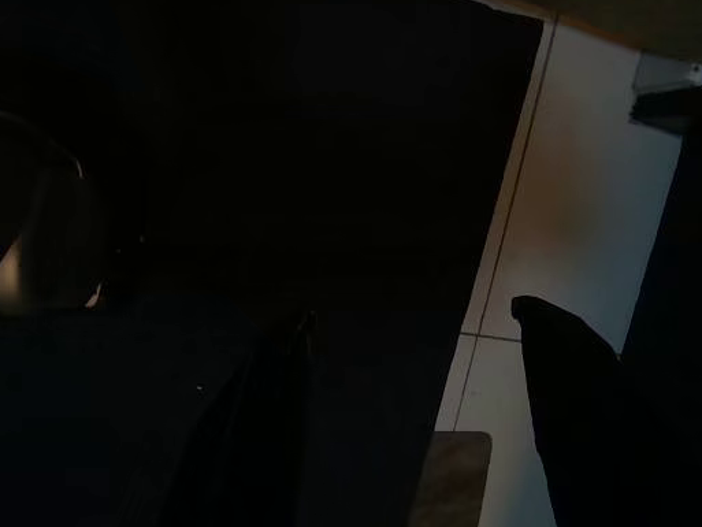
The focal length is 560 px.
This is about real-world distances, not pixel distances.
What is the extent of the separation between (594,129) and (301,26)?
1.372 feet

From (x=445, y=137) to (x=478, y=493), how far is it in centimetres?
51.1

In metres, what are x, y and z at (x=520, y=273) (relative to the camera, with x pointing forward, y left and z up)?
(0.750, -0.235, -0.013)

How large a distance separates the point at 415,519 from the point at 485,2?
700 mm

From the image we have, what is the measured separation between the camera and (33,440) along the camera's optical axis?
0.655 m

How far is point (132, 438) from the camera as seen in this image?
67.7cm

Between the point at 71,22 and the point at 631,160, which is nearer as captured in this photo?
the point at 71,22

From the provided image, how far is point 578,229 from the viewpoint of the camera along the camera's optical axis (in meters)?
0.758

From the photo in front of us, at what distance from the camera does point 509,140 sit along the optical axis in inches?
27.69

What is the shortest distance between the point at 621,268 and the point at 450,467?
1.242ft

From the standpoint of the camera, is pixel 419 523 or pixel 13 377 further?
pixel 419 523

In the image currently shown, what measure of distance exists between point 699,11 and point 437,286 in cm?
41.6

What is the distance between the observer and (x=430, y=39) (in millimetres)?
648

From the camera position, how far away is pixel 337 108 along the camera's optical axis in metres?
0.641

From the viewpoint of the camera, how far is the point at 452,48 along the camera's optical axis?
65.8cm

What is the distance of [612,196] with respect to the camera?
76.2cm

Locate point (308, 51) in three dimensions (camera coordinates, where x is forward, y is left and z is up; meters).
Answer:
(0.620, 0.048, 0.242)

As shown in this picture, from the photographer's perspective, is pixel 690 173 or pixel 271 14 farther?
pixel 690 173

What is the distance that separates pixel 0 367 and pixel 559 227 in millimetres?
708

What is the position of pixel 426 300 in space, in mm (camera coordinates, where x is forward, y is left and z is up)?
(720, -100, -48)

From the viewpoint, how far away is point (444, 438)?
771 mm
